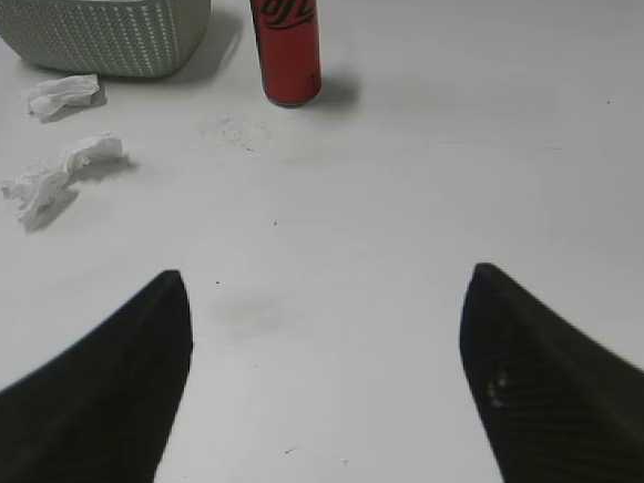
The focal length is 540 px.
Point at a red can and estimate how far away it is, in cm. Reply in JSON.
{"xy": [282, 26], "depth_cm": 46.3}
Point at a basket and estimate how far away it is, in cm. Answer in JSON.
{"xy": [99, 14], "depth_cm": 48.0}
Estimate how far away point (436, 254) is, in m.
0.40
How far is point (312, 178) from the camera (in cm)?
46.0
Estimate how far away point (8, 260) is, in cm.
42.0
